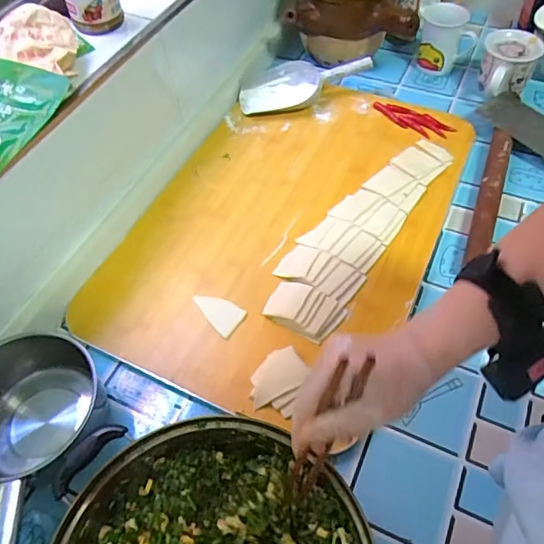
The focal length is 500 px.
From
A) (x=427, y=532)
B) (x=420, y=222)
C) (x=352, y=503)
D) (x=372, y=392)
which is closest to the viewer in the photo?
(x=372, y=392)

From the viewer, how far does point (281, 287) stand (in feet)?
2.051

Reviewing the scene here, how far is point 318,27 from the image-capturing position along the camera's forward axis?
32.45 inches

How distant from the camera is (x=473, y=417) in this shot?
54.0 centimetres

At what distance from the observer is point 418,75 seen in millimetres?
872

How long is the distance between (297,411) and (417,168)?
1.602 feet

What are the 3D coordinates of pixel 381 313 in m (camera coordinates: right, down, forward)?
(0.134, 0.051, 0.606)

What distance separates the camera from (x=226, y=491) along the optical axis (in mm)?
493

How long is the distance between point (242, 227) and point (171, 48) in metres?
0.479

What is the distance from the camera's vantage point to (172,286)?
25.23 inches

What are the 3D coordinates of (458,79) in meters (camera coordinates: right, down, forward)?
(0.329, -0.341, 0.868)

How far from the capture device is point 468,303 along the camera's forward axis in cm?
34.9

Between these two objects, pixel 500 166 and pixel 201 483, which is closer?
pixel 201 483

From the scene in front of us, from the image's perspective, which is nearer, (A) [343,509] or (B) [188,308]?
(A) [343,509]

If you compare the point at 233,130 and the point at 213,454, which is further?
the point at 233,130

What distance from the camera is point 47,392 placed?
57.3cm

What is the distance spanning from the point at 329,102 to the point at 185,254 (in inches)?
14.85

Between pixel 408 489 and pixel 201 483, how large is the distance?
8.15 inches

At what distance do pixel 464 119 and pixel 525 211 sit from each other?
7.66 inches

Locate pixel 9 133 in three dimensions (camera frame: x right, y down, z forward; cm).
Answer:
(-26.0, -13.8, 49.6)

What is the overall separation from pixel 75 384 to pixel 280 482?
279 mm

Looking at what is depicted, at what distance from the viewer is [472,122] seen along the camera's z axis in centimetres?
78.7

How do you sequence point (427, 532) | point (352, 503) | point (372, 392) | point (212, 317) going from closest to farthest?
1. point (372, 392)
2. point (352, 503)
3. point (427, 532)
4. point (212, 317)
